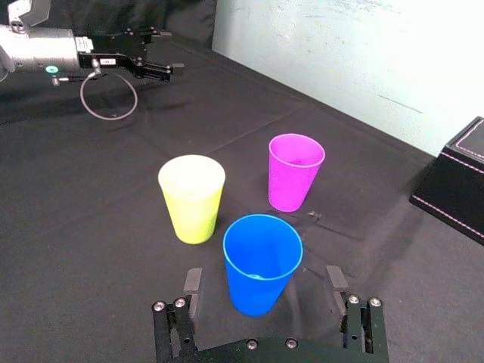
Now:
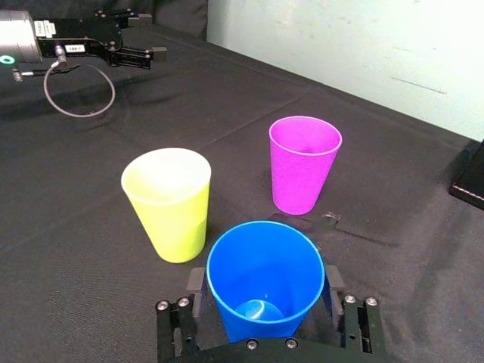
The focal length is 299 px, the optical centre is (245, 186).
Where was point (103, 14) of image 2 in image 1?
[131, 32]
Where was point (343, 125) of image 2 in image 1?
[330, 138]
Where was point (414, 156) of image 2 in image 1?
[385, 169]
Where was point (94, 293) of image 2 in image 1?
[129, 263]
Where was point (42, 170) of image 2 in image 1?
[77, 164]
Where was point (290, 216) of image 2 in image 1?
[281, 213]
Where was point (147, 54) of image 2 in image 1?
[168, 70]
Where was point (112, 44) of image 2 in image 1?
[139, 60]
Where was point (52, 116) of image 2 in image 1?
[80, 116]
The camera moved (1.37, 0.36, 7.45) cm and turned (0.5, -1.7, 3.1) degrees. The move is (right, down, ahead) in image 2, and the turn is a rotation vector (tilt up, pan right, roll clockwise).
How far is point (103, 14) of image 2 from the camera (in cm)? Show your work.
In image 1: (131, 32)
Lens distortion: small
Without the rotation = (131, 32) rotated by (-0.5, 1.7, -3.1) degrees = (134, 43)
Shift in x = 134 - 103 = 31 px
Pixels from centre = 134 - 245 = -111 px
Depth = (focal length * move right - pixels from centre * move ahead) / shift = (299 * 1.37 - (-111) * 7.45) / 31 = (409.63 - (-826.95)) / 31 = 1236.58 / 31 = 39.9 cm
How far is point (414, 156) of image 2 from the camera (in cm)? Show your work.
In image 1: (385, 169)
Lens distortion: small
Without the rotation = (385, 169) rotated by (-0.5, 1.7, -3.1) degrees = (395, 163)
Shift in x = 395 - 414 = -19 px
Pixels from centre = 395 - 245 = 150 px
Depth = (focal length * move right - pixels from centre * move ahead) / shift = (299 * 1.37 - 150 * 7.45) / (-19) = (409.63 - 1117.5) / (-19) = -707.87 / (-19) = 37.3 cm
